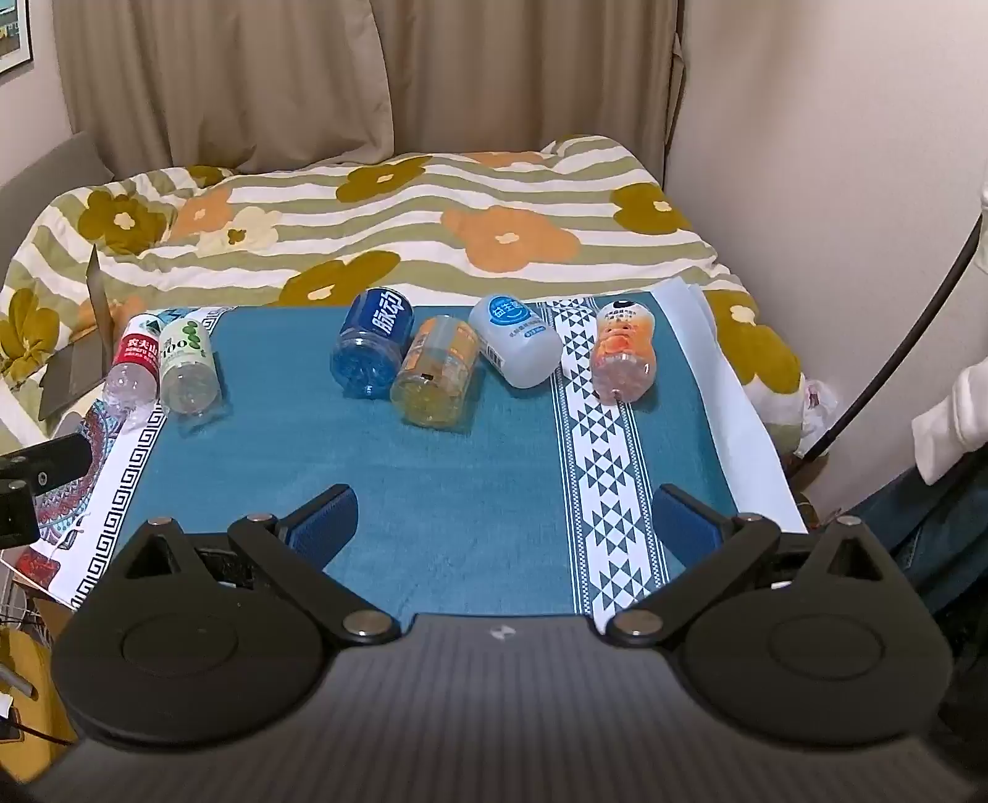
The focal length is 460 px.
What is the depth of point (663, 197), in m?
1.04
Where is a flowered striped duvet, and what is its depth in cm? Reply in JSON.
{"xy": [400, 209], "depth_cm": 96.4}
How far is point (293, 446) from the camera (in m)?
0.37
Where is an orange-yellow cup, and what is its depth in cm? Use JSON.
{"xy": [435, 371], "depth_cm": 35.1}
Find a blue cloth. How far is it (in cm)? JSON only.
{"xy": [433, 482], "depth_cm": 34.7}
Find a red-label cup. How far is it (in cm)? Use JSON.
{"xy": [129, 371], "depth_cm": 35.5}
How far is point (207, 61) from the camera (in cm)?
103.4
